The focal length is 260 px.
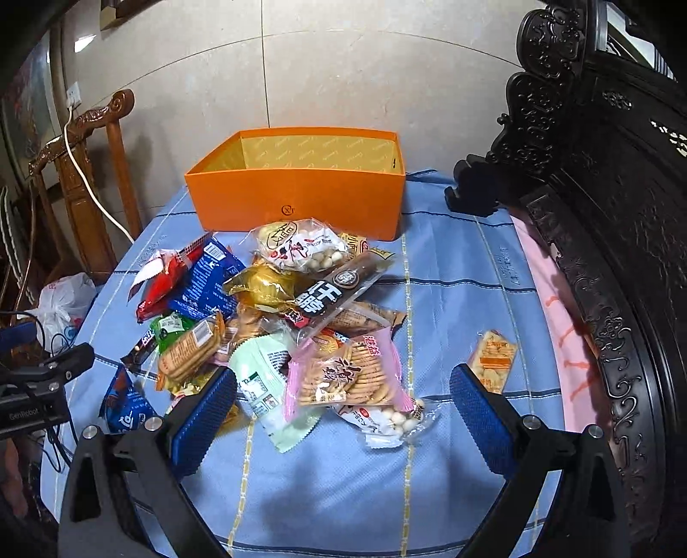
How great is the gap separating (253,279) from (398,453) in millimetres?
218

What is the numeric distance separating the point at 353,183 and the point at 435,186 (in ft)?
0.86

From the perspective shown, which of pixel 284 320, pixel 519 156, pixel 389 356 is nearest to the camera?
pixel 389 356

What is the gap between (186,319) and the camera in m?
0.29

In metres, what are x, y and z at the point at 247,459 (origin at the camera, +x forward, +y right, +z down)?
(0.204, -0.091, 0.160)

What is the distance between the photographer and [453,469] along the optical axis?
0.639 ft

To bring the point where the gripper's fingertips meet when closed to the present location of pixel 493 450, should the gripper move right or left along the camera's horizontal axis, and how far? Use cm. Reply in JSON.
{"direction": "right", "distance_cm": 4.8}

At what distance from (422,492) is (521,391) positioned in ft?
0.52

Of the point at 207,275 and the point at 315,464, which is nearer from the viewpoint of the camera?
the point at 315,464

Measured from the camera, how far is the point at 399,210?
13.76 inches

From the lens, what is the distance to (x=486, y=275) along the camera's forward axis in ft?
1.16

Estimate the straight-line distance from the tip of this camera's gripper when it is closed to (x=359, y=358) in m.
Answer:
0.09

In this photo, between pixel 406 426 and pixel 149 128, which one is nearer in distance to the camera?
pixel 406 426

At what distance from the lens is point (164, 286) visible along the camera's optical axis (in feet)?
0.89

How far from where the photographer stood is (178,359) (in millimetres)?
228

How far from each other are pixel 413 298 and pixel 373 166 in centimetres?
31.9

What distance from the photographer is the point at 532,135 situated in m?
0.31

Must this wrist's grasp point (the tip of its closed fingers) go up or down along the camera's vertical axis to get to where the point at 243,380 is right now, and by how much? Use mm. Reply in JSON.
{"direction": "down", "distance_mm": 45}

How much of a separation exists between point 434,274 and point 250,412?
0.29 m

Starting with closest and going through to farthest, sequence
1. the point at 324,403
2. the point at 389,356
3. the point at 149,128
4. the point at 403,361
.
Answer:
the point at 324,403, the point at 389,356, the point at 403,361, the point at 149,128

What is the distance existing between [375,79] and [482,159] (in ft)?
0.79

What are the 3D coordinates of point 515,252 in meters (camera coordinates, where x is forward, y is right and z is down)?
(0.385, 0.297, -0.068)

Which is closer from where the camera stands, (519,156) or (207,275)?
(207,275)

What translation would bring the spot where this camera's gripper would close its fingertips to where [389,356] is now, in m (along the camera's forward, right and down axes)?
(0.094, 0.039, 0.019)

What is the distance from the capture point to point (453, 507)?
0.556 ft

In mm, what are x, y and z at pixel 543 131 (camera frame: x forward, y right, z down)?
(295, 348, -279)

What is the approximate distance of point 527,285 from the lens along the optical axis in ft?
1.11
